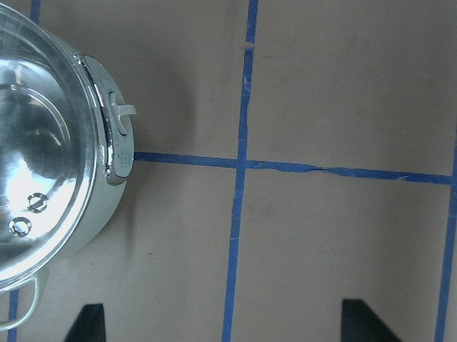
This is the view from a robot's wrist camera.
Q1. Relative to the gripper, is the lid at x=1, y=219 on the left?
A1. Yes

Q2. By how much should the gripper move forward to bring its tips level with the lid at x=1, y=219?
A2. Roughly 8.9 inches

